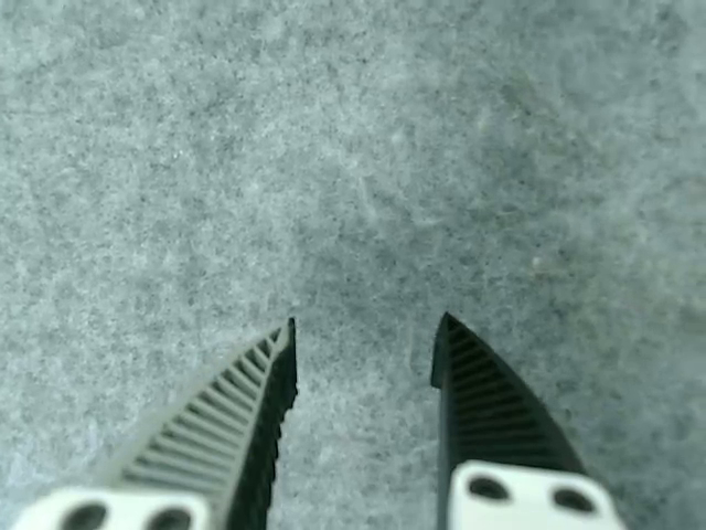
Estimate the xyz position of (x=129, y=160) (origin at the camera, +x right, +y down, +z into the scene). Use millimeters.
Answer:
(-59, -28, 134)

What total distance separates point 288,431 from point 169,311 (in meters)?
0.046

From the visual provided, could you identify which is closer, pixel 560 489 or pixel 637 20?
pixel 560 489

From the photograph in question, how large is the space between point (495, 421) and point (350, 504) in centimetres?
6.1

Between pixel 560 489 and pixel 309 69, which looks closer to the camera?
pixel 560 489

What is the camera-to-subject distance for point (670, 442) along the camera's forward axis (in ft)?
0.429

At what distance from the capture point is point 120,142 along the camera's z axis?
13.4 centimetres

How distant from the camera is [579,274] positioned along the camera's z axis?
0.424 ft

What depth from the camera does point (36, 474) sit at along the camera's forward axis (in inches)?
5.47

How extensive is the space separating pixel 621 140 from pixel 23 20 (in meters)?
0.161

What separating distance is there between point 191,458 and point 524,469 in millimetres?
55

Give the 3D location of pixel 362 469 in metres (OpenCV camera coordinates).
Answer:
(0.003, 0.055, 0.135)

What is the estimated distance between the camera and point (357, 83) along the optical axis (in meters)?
0.130

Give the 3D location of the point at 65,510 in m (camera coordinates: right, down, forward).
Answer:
(-0.039, 0.034, 0.069)

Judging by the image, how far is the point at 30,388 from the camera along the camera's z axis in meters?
0.139

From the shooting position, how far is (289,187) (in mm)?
132

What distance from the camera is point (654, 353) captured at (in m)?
0.130

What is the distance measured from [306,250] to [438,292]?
1.45 inches

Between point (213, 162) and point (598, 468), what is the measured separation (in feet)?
0.428

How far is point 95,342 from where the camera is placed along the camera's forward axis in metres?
0.137

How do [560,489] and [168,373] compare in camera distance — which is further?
[168,373]
